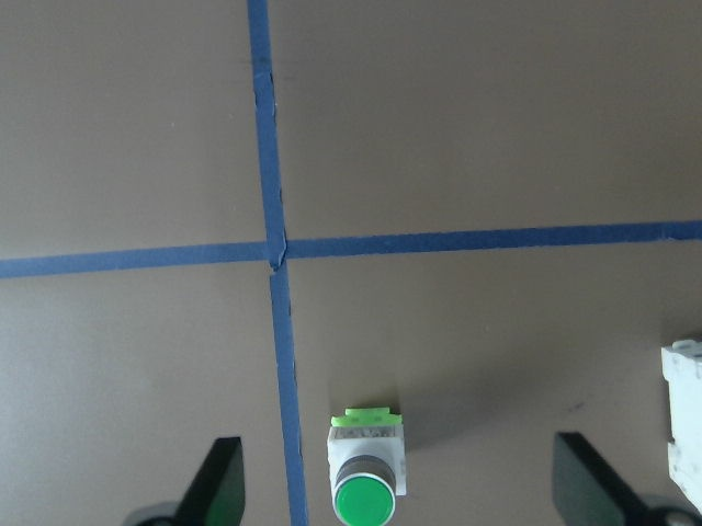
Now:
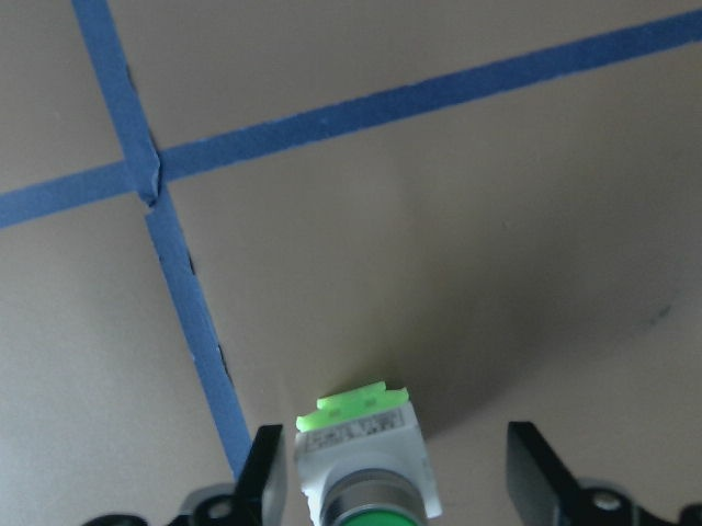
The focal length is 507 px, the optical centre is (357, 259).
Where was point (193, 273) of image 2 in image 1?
[289, 314]
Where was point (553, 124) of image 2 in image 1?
[528, 274]
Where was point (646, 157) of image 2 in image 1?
[584, 306]
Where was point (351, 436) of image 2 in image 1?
[363, 435]
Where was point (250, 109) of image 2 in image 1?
[345, 227]
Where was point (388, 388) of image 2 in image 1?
[391, 412]
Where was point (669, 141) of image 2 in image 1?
[601, 299]
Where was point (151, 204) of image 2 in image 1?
[275, 270]
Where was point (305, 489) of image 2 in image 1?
[330, 460]
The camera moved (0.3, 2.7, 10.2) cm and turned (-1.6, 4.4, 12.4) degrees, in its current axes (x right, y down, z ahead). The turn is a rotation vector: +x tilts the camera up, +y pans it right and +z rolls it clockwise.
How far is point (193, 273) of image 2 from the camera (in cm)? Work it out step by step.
Same point in image 1: (289, 314)
Lens distortion: small
Corrected for the turn = (289, 314) rotated by (1.6, -4.4, -12.4) degrees = (262, 318)
Shift in x = 262 - 193 = 69 px
Pixels from centre = 262 - 357 = -95 px
Depth = (focal length * move right - pixels from centre * move ahead) / shift = (507 * 0.3 - (-95) * 10.2) / 69 = (152.1 - (-969)) / 69 = 1121.1 / 69 = 16.2 cm
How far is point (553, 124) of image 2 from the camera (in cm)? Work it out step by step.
Same point in image 1: (528, 274)
Lens distortion: small
Corrected for the turn = (528, 274) rotated by (1.6, -4.4, -12.4) degrees = (484, 228)
Shift in y = 228 - 124 = 104 px
Pixels from centre = 228 - 259 = -31 px
Depth = (focal length * move down - pixels from centre * move ahead) / shift = (507 * 2.7 - (-31) * 10.2) / 104 = (1368.9 - (-316.2)) / 104 = 1685.1 / 104 = 16.2 cm
